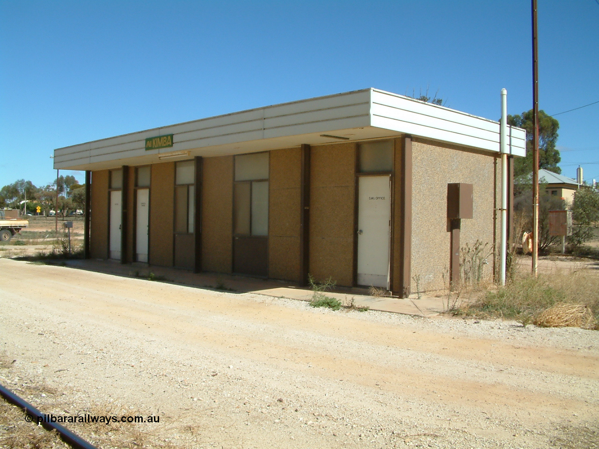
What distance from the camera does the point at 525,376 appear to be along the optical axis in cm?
546

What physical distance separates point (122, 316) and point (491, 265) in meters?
8.54

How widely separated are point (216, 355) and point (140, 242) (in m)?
11.7

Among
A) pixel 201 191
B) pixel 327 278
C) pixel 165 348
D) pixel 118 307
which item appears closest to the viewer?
pixel 165 348

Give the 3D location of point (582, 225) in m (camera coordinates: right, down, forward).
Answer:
(11.48, 0.05, 20.81)

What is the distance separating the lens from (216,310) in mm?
9266

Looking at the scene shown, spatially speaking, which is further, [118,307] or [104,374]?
[118,307]

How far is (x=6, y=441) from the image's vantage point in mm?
4109

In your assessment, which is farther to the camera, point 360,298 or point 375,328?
point 360,298

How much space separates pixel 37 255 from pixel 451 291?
53.8ft

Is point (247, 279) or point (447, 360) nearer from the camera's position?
point (447, 360)

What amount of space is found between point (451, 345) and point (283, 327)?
254 centimetres

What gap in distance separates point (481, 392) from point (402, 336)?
2.37 metres

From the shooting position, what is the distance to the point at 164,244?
630 inches

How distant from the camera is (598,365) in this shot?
5832 millimetres

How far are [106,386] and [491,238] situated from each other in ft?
32.2

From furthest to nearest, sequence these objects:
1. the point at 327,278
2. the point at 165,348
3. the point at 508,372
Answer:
the point at 327,278
the point at 165,348
the point at 508,372

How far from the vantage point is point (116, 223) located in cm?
1823

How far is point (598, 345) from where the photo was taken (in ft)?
21.8

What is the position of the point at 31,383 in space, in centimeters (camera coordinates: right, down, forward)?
(-283, 168, 542)

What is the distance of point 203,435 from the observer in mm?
4145

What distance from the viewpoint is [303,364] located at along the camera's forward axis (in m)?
5.99

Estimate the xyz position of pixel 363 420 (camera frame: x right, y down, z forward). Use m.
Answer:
(0.54, 1.67, 4.38)
